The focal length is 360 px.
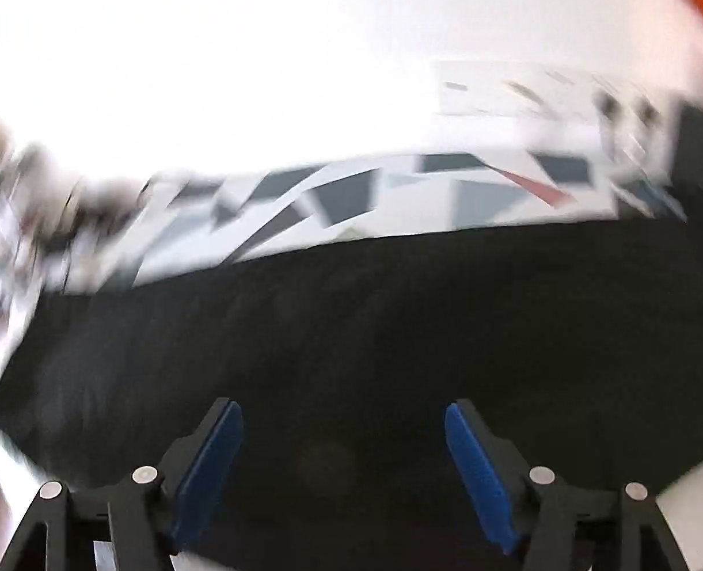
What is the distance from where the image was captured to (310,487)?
7.29 inches

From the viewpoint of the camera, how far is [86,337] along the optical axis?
1.152 ft

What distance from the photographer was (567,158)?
464 millimetres

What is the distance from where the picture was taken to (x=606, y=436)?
0.163m

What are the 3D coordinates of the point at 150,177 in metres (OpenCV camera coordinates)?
(-0.424, -0.236, 0.641)

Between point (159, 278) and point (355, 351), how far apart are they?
304 mm

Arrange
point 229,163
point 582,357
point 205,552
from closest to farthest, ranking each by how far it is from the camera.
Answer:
point 205,552, point 582,357, point 229,163

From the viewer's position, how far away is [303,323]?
298mm

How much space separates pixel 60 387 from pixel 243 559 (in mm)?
314

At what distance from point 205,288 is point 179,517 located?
0.339 meters

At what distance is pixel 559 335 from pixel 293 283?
0.796 ft

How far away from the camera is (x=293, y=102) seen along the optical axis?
512 mm

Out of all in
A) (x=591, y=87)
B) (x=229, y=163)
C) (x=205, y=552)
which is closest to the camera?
(x=205, y=552)

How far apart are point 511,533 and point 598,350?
21.0 centimetres

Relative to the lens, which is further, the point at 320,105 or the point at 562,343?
the point at 320,105

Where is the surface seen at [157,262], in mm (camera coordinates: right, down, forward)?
(-277, -36, 453)

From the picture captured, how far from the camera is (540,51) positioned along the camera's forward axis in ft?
1.260

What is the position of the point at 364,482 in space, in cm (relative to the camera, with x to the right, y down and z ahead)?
(0.8, 11.5, 18.3)

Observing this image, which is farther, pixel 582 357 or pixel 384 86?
pixel 384 86

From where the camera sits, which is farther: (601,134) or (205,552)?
(601,134)

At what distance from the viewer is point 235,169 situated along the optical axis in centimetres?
60.8

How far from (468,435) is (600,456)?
0.144 metres

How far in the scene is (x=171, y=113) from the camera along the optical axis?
0.540 m
